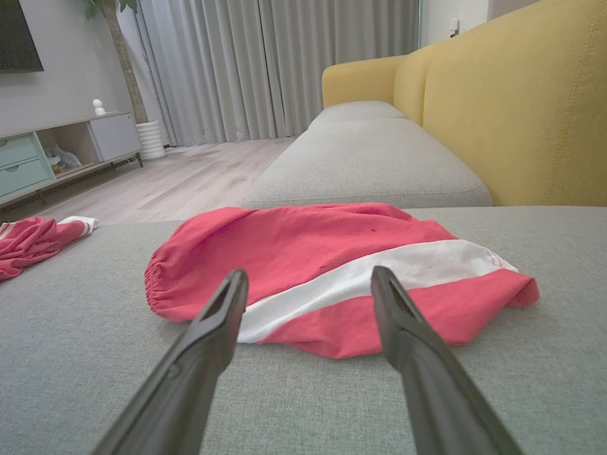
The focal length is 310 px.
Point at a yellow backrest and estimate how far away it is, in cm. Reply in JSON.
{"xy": [567, 103], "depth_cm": 48.1}
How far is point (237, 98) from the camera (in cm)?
356.0
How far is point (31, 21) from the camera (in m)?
2.189
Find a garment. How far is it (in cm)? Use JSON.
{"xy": [308, 250], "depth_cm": 25.8}
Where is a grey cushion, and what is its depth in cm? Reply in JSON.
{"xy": [24, 367], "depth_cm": 24.6}
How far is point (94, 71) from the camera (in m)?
2.771
